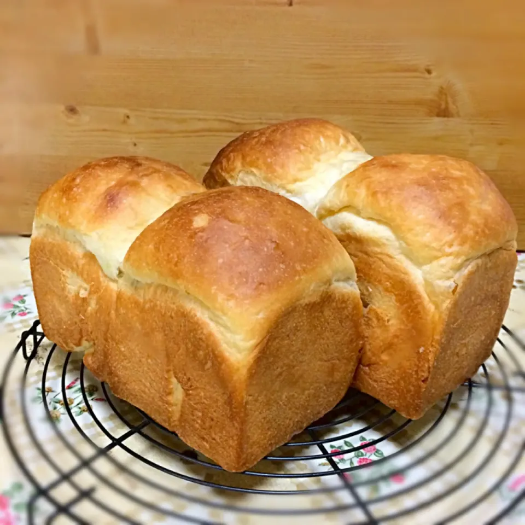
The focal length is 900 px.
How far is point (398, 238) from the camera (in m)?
0.45
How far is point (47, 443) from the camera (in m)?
0.46
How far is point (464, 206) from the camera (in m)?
0.44
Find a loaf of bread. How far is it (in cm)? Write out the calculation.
Pixel: (200, 304)
Edges: (36, 217), (345, 386)
Size in pixels = sqrt((345 - 36)**2 + (386 - 217)**2) = 352 px
Actual size ~ 17.0 cm
Depth = focal length * actual size / size in pixels = 900 * 17.0 / 352 = 43.5 cm
